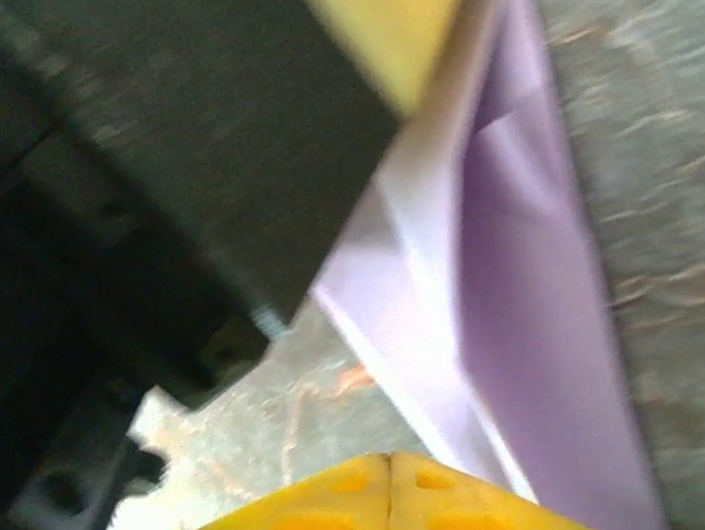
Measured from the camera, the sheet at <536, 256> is 3.3 inches away.
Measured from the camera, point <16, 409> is 2.9 inches away.
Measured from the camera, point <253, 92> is 2.8 inches away.
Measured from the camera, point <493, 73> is 3.5 inches away.
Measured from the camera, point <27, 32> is 2.6 inches away.
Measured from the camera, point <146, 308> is 3.4 inches away.
